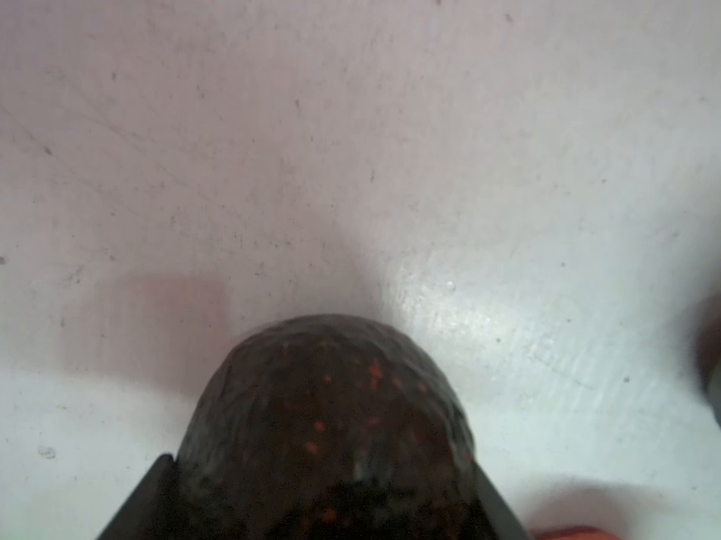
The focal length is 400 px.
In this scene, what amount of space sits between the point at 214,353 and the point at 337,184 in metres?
0.058

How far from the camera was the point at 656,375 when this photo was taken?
132mm

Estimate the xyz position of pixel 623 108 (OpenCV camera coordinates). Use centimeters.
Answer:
(5.9, -3.5, 10.1)

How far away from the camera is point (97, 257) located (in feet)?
0.315

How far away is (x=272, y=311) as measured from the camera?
0.358 ft

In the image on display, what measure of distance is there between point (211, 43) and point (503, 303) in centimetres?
9.6

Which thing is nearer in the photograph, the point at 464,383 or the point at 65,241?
the point at 65,241

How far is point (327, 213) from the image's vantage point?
0.101 metres

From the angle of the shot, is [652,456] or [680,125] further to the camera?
[652,456]

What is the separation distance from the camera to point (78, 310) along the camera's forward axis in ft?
0.331

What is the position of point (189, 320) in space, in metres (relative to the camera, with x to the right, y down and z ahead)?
(-0.048, 0.013, 0.107)

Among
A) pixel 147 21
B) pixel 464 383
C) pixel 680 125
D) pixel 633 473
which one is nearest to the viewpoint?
pixel 147 21

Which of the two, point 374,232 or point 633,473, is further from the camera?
point 633,473

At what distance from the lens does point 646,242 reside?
0.115 meters

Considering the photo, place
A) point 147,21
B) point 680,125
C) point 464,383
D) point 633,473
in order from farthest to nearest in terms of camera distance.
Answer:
point 633,473 > point 464,383 > point 680,125 > point 147,21

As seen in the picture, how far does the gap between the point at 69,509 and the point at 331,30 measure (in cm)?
16.2

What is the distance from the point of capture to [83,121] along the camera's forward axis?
0.084m

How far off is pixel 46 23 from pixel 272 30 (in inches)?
1.99

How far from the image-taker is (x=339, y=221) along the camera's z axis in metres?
0.102

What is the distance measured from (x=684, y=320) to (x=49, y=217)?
0.171m

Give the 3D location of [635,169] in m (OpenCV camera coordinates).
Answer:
(0.064, -0.023, 0.107)

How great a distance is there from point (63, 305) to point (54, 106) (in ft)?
0.164

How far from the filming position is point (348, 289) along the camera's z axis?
110 mm
